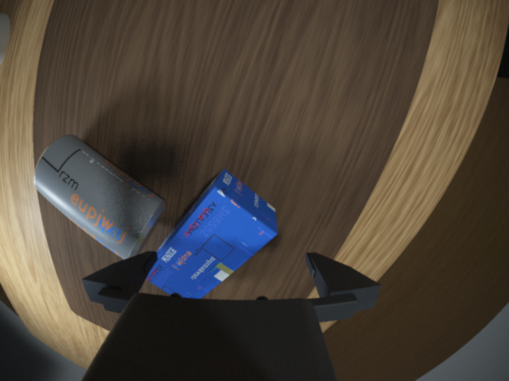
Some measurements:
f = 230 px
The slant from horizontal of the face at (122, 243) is 9 deg.
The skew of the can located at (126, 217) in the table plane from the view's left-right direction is 36 deg.
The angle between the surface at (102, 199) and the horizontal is 45 deg.
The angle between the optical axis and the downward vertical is 24 deg.
